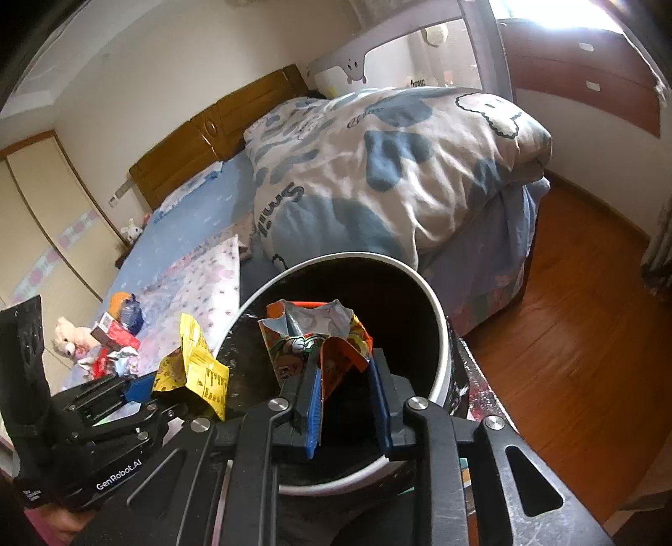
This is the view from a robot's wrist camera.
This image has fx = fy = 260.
How far away from the viewer does the spot at column 300, row 441 sit?
[A] 0.065 m [B] 0.103 m [C] 0.041 m
[A]
How far is the spot at column 379, row 95 to the spot at column 212, row 111?
[A] 1.039 m [B] 1.852 m [C] 0.583 m
[B]
Please determine how far apart the spot at column 274, row 451 and the spot at column 255, row 360 are.
[A] 0.195 m [B] 1.285 m [C] 0.686 m [D] 0.366 m
[A]
distance from camera to the spot at column 274, row 451?
[A] 0.063 m [B] 0.030 m
[A]
is the camera less than 0.9 m away from the spot at column 212, row 111
[A] Yes [B] No
[B]
What depth does the camera see the spot at column 436, row 427 at?
[A] 0.064 m [B] 0.137 m
[A]
what depth is the spot at column 255, row 360 at
[A] 0.245 m [B] 0.473 m
[A]
From the camera's point of view, which is nearer: the spot at column 505, row 95 or the spot at column 379, row 95?
[A] the spot at column 505, row 95 [B] the spot at column 379, row 95
[A]
